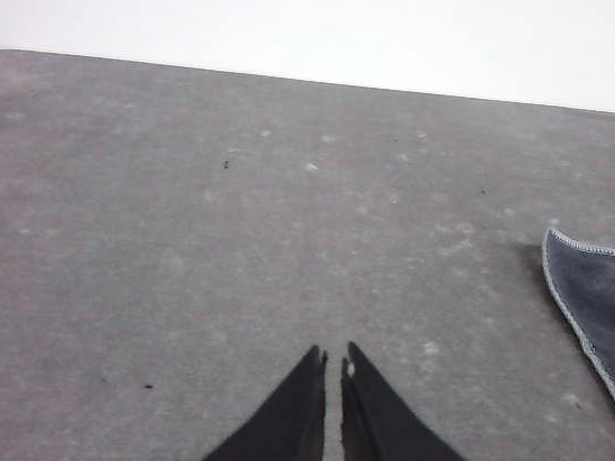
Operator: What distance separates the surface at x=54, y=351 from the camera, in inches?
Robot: Approximately 10.5 inches.
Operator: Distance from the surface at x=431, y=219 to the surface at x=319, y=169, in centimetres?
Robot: 11.9 centimetres or so.
